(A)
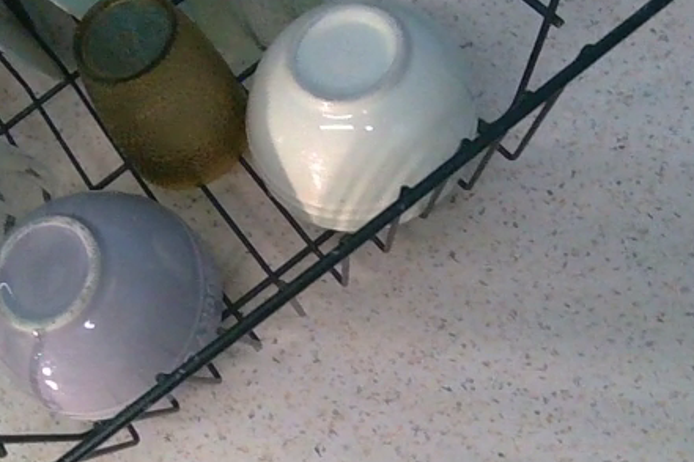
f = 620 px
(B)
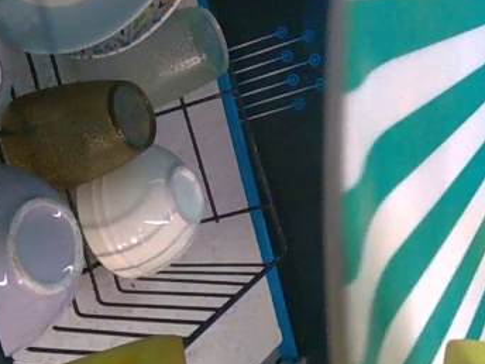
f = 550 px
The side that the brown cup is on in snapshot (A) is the left.
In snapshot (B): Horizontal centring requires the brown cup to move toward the right.
